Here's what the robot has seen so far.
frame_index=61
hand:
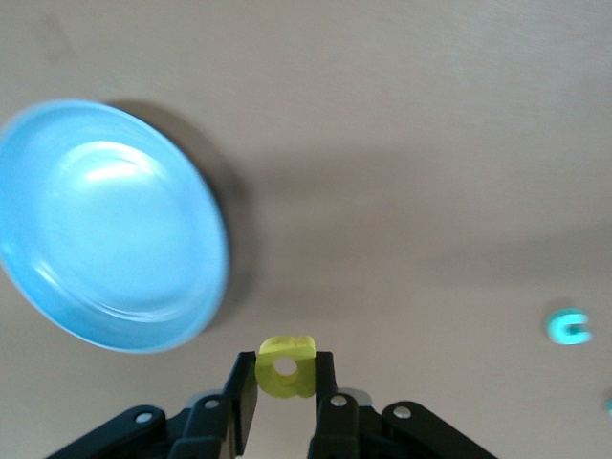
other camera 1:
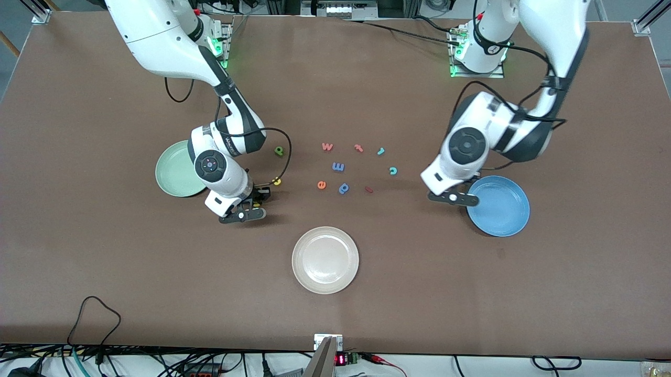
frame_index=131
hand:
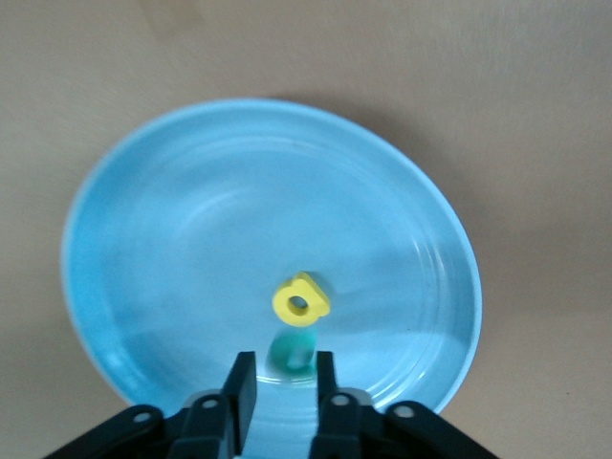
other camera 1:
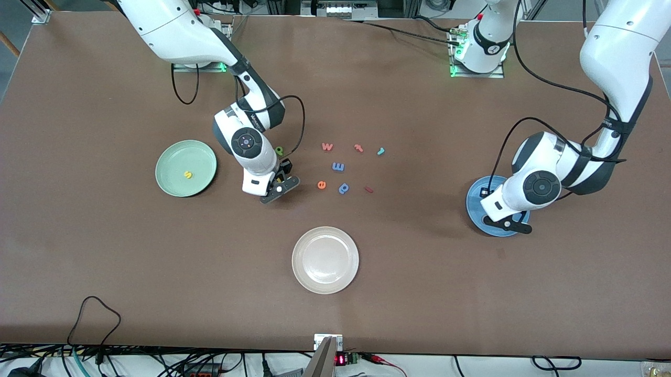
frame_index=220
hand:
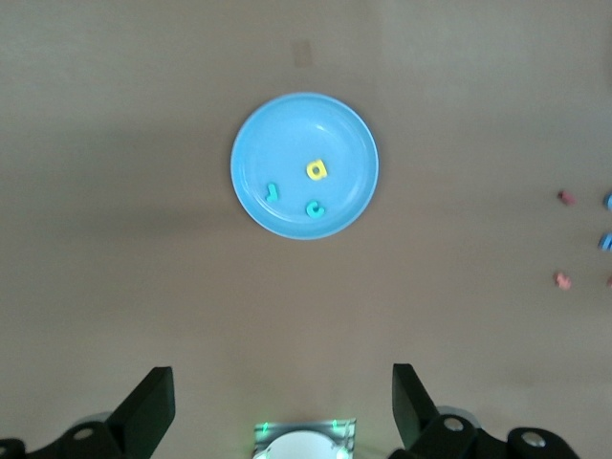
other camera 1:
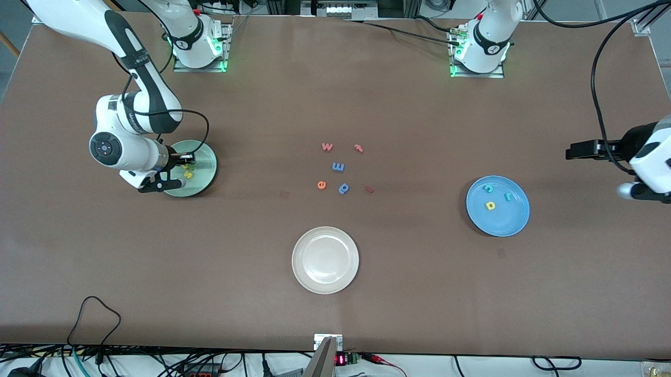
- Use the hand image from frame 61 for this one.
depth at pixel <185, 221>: 28cm
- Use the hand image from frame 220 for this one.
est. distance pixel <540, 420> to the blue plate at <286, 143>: 75cm
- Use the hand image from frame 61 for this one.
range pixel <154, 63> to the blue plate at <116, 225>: 13cm
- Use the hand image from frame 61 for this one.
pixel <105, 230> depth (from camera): 30cm
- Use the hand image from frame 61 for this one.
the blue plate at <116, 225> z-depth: 29cm
